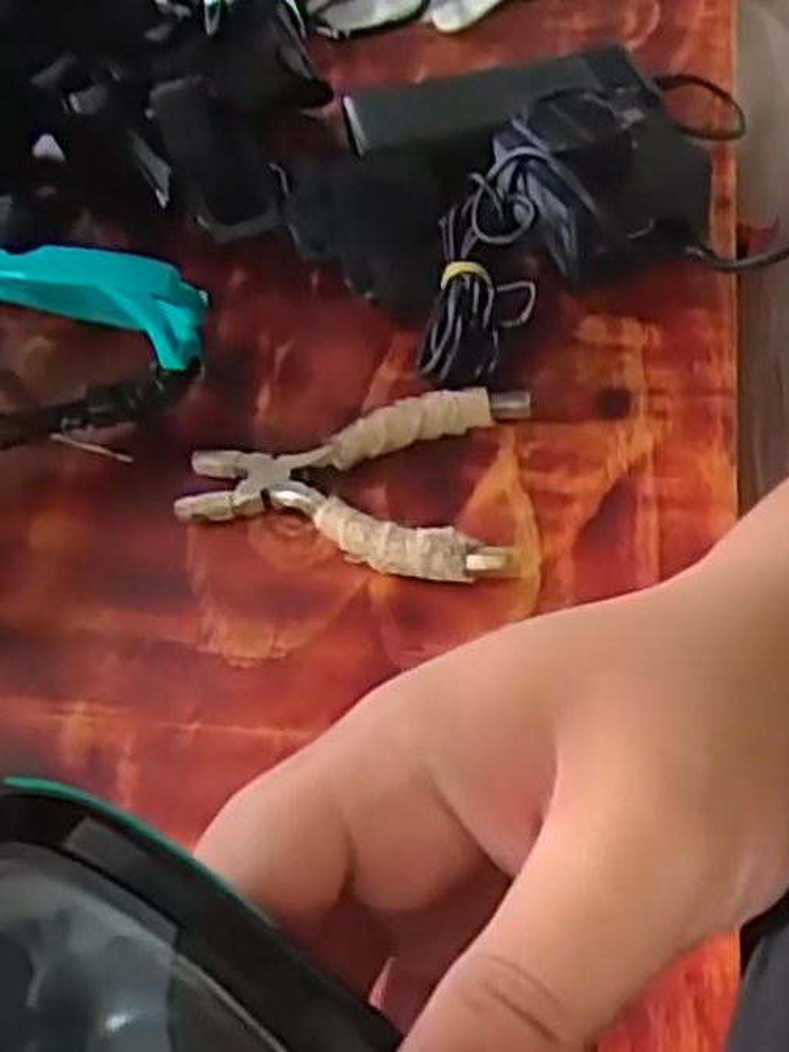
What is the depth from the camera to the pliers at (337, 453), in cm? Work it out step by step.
Edges: (176, 515), (512, 549)
Physical span across the line of sight ≈ 12.6 cm
Span in pixels = sqrt((512 - 176)^2 + (549 - 515)^2) = 338 px
Focal length ≈ 1120 px
Distance from the camera = focal length * physical span / span in pixels = 1120 * 12.6 / 338 = 41.8 cm
